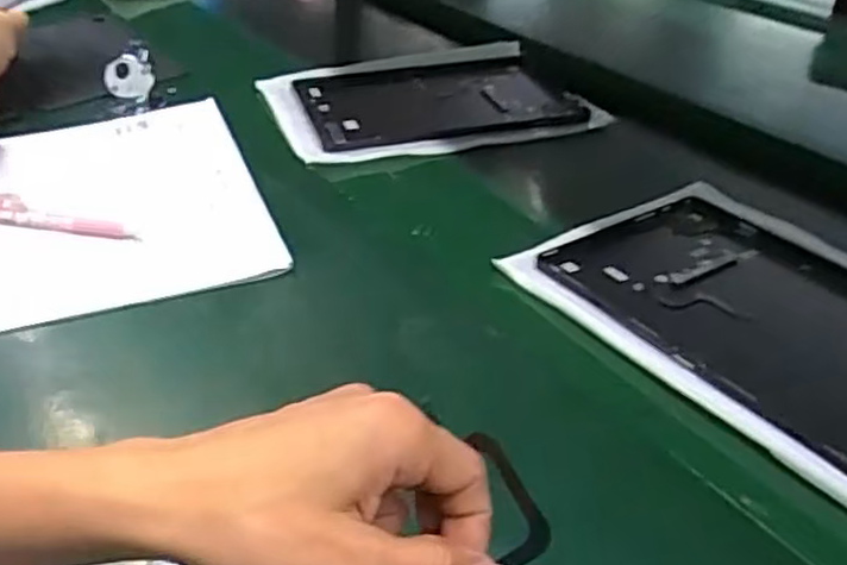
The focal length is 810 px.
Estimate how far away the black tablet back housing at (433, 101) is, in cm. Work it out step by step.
Edge pixels: (290, 148), (596, 106)
Actual span ≈ 29.5 cm
Span in pixels = √((596 − 290)² + (148 − 106)²) = 309 px
Distance from the camera = focal length × actual span / span in pixels = 810 × 29.5 / 309 = 77.3 cm
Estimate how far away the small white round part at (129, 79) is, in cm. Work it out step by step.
Edge pixels: (103, 76), (155, 76)
Actual span ≈ 4.9 cm
Span in pixels = 155 − 103 = 52 px
Distance from the camera = focal length × actual span / span in pixels = 810 × 4.9 / 52 = 76.3 cm
